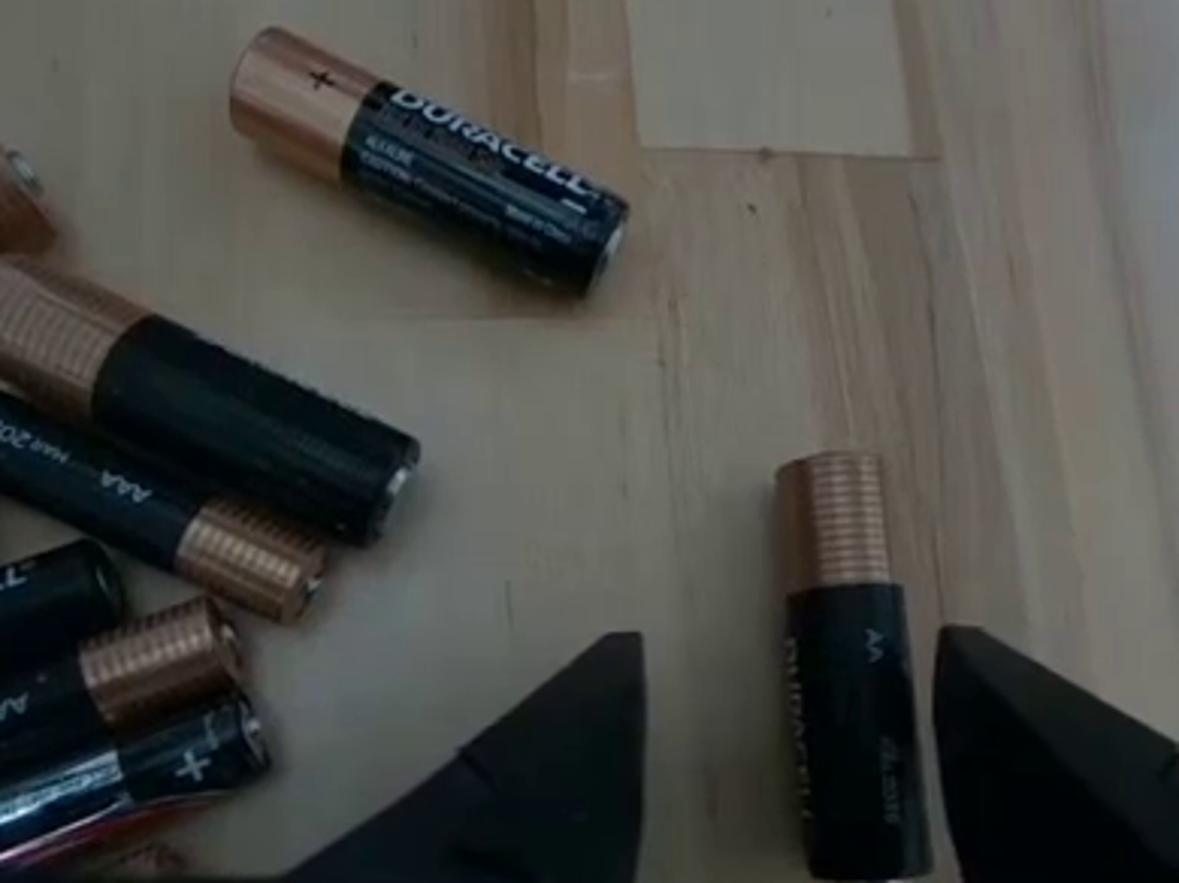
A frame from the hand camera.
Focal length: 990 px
What depth does the camera see the black-and-copper Duracell battery near 352,128 at? [inches] Just the number. 4.6
the black-and-copper Duracell battery near 352,128 how wide
[inches] Just the number. 0.5
Length of the black-and-copper Duracell battery near 352,128? [inches] Just the number. 1.9
